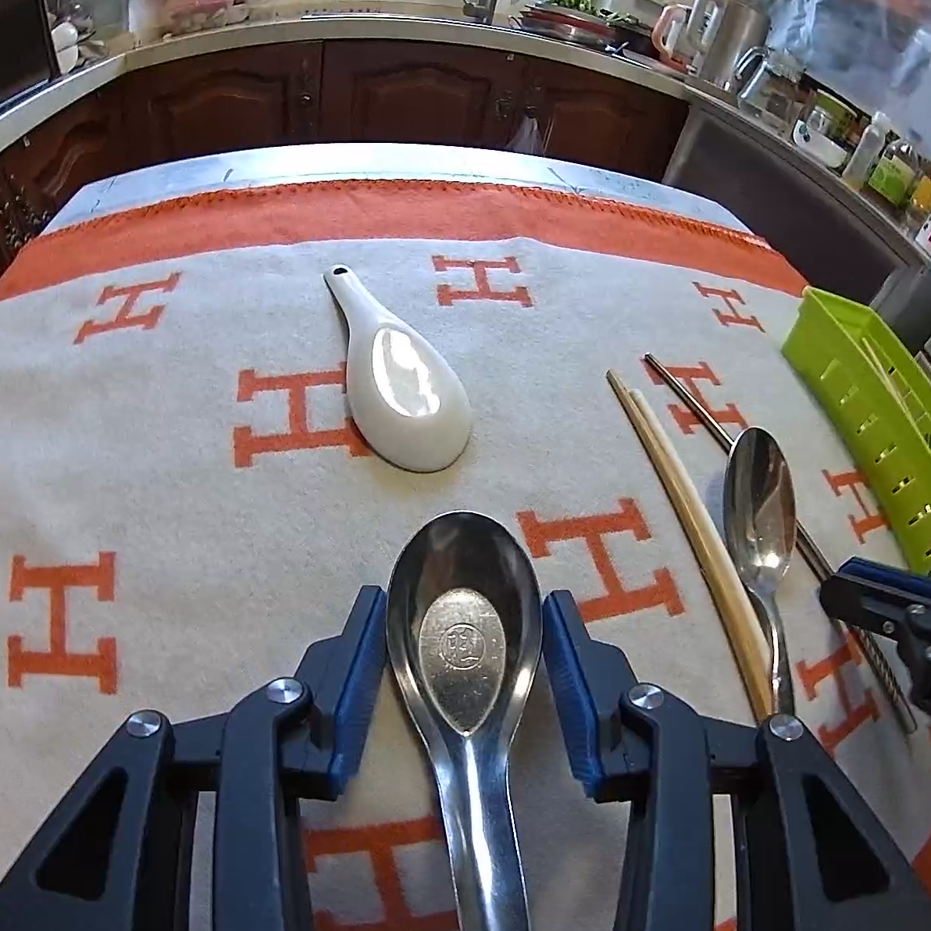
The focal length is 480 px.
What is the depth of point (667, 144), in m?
0.798
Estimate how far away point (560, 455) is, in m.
0.168
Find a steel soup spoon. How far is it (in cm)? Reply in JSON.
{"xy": [465, 618], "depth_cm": 11.8}
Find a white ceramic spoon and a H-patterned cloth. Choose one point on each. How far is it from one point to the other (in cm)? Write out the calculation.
White ceramic spoon: at (407, 400), depth ≈ 15.4 cm
H-patterned cloth: at (149, 439), depth ≈ 14.3 cm
Gap across the image ≈ 9.3 cm
Depth gap = 15.4 - 14.3 = 1.1 cm
Distance = √(gap across the image² + depth gap²) = √(9.3² + 1.1²) = 9.4 cm
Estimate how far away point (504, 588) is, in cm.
12.1
